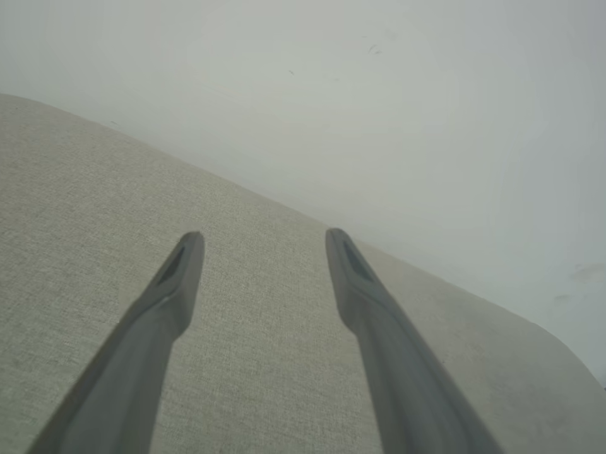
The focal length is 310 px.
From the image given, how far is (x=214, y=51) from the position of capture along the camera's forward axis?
0.507m

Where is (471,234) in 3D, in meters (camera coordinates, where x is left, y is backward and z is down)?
(-0.373, -0.715, 0.017)

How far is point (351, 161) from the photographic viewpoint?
2.021 ft

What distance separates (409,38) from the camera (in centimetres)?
50.8

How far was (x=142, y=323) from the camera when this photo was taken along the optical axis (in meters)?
0.069

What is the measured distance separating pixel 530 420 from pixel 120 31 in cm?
79.8

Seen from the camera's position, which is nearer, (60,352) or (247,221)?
(60,352)

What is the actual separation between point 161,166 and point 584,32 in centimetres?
71.3

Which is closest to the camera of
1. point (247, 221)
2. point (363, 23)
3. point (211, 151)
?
point (247, 221)

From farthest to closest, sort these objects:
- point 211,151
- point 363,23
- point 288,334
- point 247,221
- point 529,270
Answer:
point 529,270 → point 211,151 → point 363,23 → point 247,221 → point 288,334

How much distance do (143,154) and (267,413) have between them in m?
0.357

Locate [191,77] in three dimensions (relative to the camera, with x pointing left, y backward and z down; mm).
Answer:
(198, -527, -267)

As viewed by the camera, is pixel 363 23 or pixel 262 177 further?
pixel 262 177

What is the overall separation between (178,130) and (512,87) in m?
0.612

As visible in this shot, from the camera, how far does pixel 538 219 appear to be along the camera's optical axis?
698mm

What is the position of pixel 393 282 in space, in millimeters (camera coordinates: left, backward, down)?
(-127, -450, 78)

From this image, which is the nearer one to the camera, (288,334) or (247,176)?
(288,334)

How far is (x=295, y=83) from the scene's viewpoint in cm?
53.9

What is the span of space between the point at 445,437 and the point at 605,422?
630 millimetres

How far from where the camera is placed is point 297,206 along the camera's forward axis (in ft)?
2.183

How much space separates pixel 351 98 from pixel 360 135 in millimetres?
72

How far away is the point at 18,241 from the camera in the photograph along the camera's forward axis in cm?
21.3

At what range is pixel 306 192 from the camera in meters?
0.648
